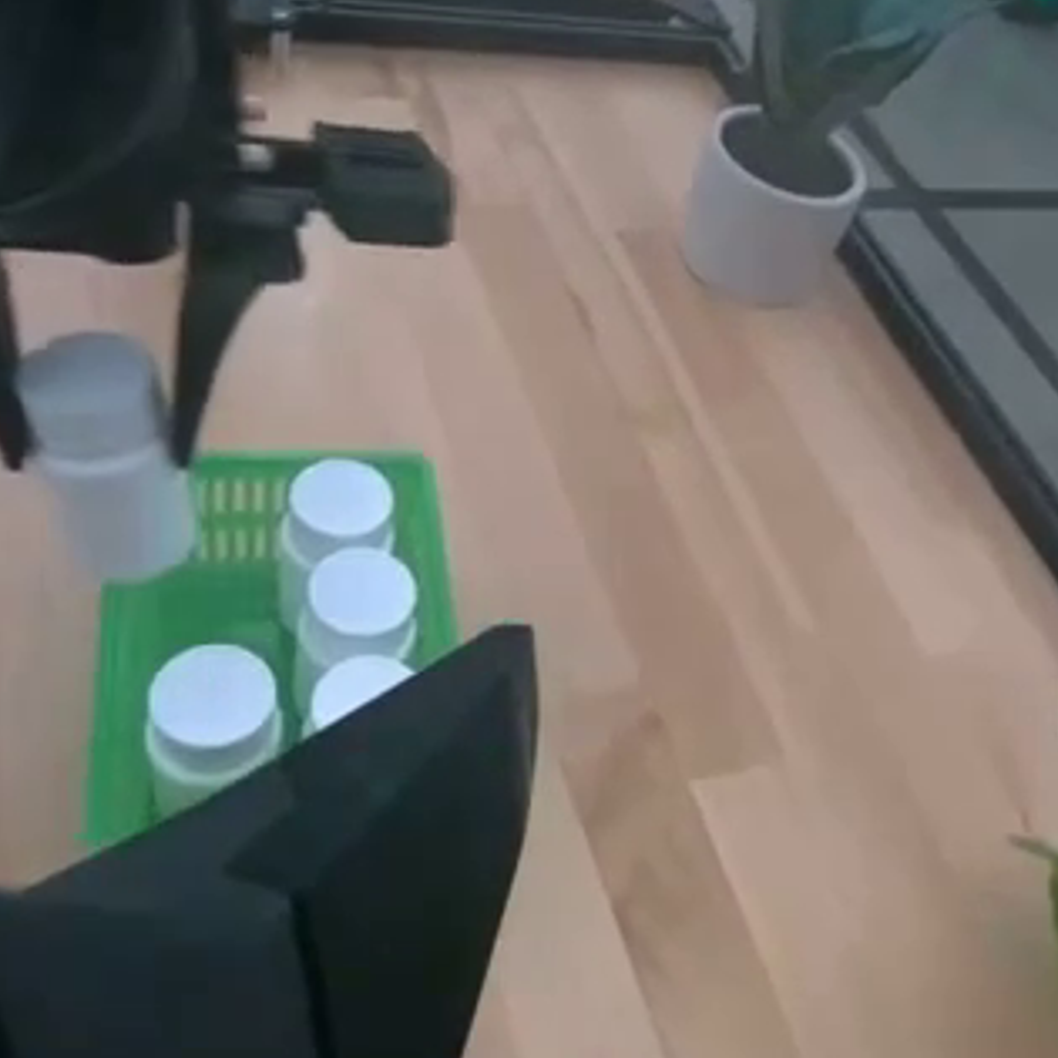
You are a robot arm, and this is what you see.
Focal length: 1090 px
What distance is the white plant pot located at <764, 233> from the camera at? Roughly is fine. 616 millimetres.
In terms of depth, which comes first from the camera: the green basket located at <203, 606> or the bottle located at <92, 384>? The bottle.
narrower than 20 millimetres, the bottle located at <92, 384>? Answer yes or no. No.
